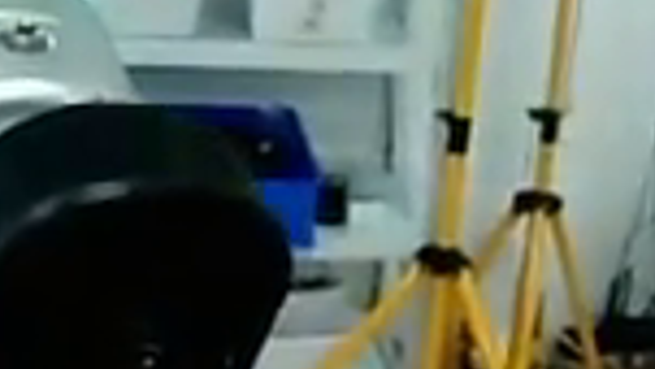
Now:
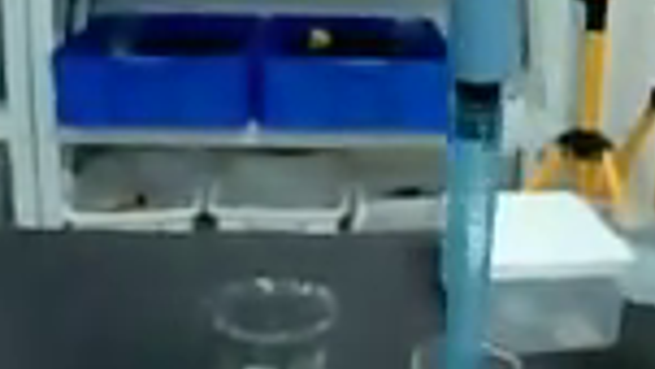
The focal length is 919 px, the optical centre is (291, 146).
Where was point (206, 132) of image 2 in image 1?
hidden
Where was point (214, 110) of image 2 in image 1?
hidden
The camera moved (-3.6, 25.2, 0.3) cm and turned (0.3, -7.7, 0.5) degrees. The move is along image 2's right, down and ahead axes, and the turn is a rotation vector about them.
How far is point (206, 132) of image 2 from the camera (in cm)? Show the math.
Match in image 1: hidden, so can't triangulate
Depth by eye ≈ 191.1 cm
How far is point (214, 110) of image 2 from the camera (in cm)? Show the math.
Match in image 1: hidden, so can't triangulate
Depth by eye ≈ 188.4 cm
